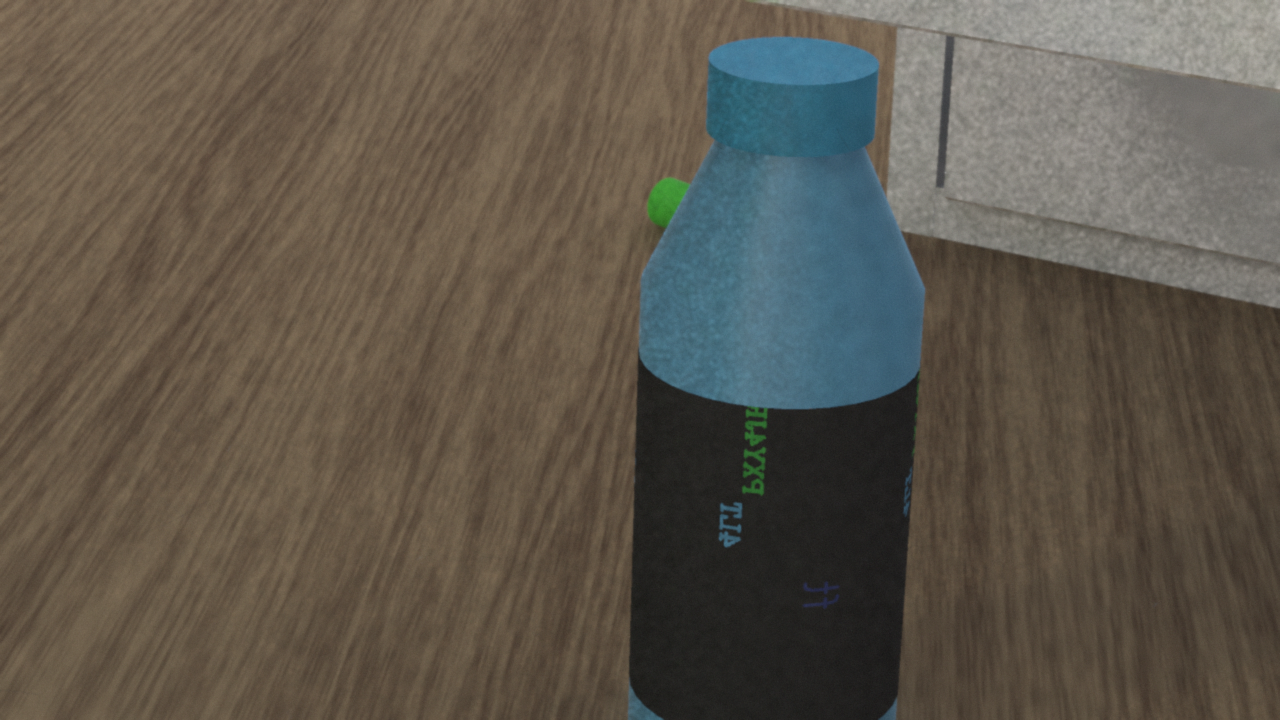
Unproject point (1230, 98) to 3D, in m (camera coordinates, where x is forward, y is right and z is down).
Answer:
(0.772, 0.156, -0.069)

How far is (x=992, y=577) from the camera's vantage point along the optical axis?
25.08 inches

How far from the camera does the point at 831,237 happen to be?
508 millimetres

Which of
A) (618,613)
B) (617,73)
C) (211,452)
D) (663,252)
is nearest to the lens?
(663,252)

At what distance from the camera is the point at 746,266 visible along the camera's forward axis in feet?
1.665

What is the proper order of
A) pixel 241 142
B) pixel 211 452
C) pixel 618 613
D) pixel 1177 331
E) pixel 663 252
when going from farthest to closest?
1. pixel 241 142
2. pixel 1177 331
3. pixel 211 452
4. pixel 618 613
5. pixel 663 252

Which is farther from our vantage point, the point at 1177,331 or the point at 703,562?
the point at 1177,331

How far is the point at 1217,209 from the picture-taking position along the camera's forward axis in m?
0.784

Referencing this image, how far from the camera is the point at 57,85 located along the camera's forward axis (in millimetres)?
958

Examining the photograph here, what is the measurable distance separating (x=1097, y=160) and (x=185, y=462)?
270 millimetres

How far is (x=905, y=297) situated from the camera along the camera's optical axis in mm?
517

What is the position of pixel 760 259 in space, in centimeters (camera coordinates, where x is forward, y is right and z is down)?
(50.7, 2.1, -1.7)

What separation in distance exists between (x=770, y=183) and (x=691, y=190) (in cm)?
1.9

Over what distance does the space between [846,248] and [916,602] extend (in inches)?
5.44

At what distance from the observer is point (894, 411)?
521 millimetres

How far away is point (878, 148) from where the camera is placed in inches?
36.18

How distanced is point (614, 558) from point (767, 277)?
0.149 metres

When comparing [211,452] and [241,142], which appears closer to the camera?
[211,452]

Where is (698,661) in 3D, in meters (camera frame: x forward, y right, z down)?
(0.533, 0.011, 0.055)

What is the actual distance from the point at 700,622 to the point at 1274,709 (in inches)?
5.13

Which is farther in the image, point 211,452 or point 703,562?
point 211,452

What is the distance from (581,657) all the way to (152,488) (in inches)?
4.96

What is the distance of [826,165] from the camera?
508mm
